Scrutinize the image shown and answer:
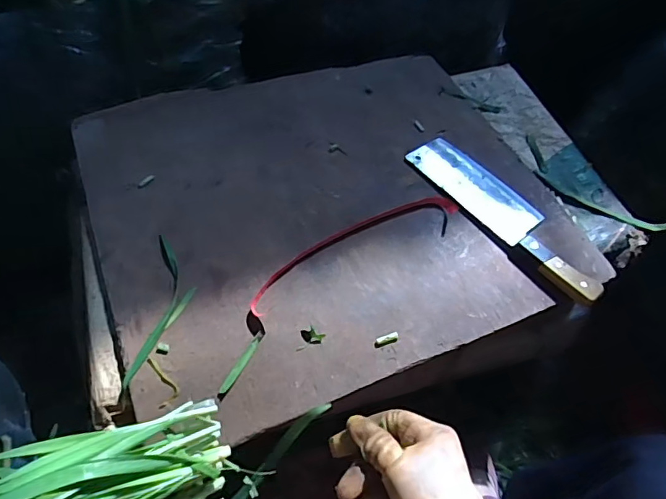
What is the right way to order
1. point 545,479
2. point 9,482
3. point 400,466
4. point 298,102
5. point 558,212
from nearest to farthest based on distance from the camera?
point 9,482
point 400,466
point 545,479
point 558,212
point 298,102

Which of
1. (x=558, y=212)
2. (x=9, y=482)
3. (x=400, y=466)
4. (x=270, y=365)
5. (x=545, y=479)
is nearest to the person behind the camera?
(x=9, y=482)

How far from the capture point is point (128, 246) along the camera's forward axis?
533mm

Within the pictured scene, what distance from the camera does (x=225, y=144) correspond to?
2.005 ft

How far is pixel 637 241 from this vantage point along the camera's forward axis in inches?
23.14

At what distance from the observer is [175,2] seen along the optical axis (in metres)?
0.68

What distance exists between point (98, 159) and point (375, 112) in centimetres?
36.2

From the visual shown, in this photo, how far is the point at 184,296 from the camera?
50.2cm

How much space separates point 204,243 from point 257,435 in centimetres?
21.5

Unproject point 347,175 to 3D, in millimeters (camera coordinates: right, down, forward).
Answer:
(18, -92, 602)

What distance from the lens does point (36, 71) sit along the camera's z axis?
24.79 inches

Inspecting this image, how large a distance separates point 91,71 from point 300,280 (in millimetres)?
420

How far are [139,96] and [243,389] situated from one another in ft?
1.50

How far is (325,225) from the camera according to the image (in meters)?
0.56

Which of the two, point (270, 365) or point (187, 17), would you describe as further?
point (187, 17)

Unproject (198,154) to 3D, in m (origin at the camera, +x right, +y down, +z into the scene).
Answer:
(-0.169, -0.119, 0.601)

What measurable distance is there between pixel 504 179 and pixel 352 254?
225 millimetres

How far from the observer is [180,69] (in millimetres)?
727

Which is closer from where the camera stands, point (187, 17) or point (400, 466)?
point (400, 466)

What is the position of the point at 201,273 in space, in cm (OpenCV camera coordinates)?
(-14.2, 2.6, 51.7)

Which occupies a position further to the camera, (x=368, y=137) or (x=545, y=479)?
(x=368, y=137)

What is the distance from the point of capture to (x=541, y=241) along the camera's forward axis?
557mm

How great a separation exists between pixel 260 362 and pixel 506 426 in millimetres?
508
